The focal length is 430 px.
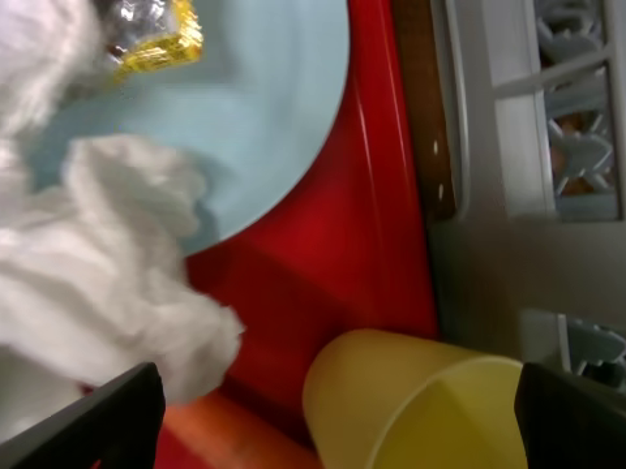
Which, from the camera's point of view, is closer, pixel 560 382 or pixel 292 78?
pixel 560 382

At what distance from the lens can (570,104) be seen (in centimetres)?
22.0

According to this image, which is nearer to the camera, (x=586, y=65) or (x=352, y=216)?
(x=586, y=65)

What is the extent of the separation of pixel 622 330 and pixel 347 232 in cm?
11.3

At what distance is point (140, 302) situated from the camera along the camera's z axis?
0.416 feet

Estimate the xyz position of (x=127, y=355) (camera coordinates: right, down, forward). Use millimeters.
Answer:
(-52, 34, 123)

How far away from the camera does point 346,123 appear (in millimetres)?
195

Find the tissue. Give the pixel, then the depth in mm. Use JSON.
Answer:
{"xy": [97, 287], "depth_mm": 124}

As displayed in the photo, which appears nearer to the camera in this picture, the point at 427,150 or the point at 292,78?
the point at 292,78

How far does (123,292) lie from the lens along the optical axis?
126mm

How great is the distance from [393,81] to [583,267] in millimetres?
117

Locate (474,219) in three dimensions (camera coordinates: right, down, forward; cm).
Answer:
(7.2, -0.7, 18.5)

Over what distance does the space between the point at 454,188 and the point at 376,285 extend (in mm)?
59

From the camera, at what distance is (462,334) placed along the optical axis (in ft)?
0.661

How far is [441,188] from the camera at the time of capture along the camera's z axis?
20.5 cm

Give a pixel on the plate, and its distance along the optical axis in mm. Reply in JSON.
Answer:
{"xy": [279, 119], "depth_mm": 182}

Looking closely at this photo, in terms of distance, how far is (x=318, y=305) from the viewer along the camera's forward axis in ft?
0.636

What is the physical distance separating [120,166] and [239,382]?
10.1 centimetres

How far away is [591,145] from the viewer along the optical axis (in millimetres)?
221
